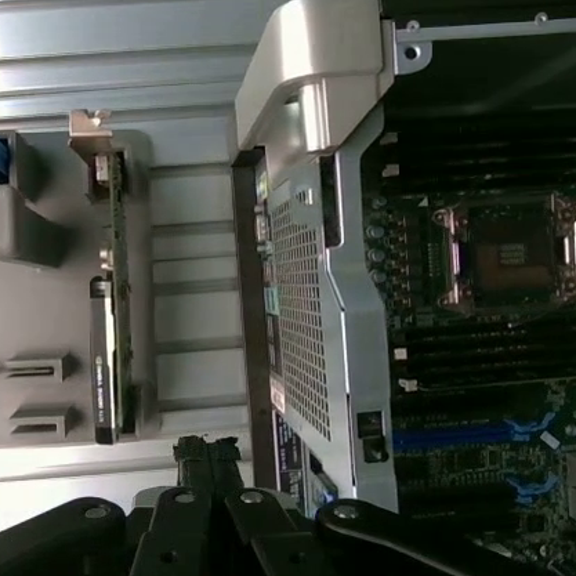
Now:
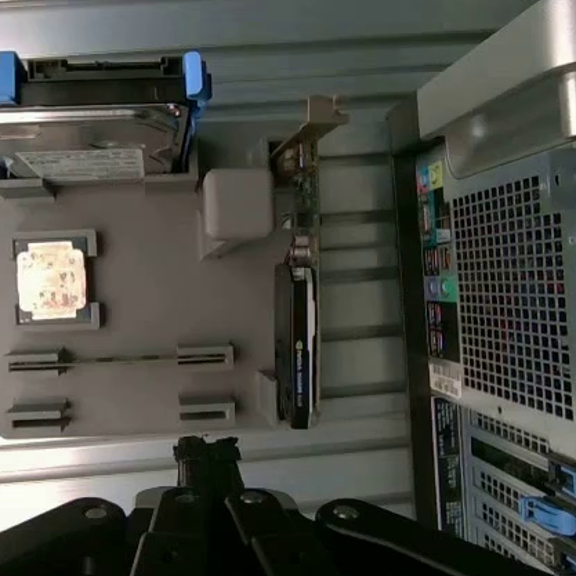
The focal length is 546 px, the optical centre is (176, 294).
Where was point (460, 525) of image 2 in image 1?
hidden
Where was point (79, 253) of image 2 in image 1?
out of view
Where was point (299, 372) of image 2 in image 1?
[99, 387]
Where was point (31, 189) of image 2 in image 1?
out of view
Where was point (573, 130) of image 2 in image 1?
[310, 145]
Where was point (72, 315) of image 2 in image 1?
out of view
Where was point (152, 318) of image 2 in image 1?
out of view
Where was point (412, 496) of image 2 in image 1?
hidden
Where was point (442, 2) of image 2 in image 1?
hidden
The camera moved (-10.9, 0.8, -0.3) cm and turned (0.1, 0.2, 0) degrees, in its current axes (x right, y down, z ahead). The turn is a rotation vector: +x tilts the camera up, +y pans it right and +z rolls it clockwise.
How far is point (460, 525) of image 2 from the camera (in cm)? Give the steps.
Same point in image 1: hidden, so can't triangulate
Estimated depth ≈ 36.2 cm
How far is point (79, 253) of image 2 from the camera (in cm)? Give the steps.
Same point in image 1: out of view, so can't triangulate
Estimated depth ≈ 35.0 cm
